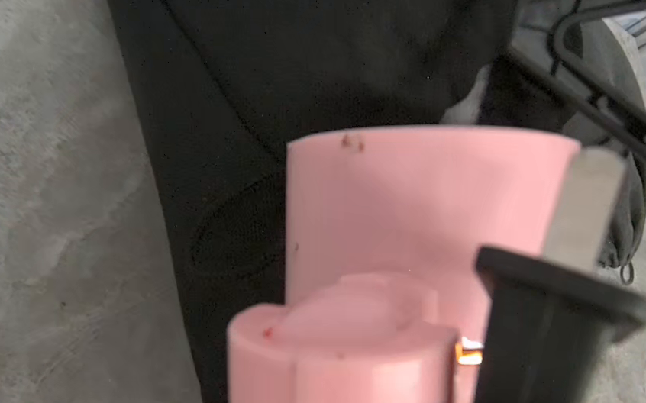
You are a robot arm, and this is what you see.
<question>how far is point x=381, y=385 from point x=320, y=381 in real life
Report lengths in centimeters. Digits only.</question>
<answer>0.7</answer>
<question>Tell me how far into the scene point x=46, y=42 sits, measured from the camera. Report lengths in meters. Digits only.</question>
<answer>0.234</answer>
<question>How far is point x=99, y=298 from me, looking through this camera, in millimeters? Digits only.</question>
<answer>209</answer>
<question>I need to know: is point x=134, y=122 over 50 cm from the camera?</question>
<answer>nope</answer>
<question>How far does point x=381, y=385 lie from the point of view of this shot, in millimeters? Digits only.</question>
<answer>60</answer>
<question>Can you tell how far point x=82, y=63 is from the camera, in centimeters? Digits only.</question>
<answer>24.0</answer>
